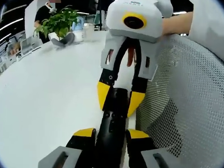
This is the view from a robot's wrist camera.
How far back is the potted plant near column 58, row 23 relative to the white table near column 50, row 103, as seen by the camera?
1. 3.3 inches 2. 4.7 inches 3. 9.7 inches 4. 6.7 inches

3.

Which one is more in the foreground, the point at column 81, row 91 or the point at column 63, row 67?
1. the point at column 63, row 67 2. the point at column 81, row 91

2.

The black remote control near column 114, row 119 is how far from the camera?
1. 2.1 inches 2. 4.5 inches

2.

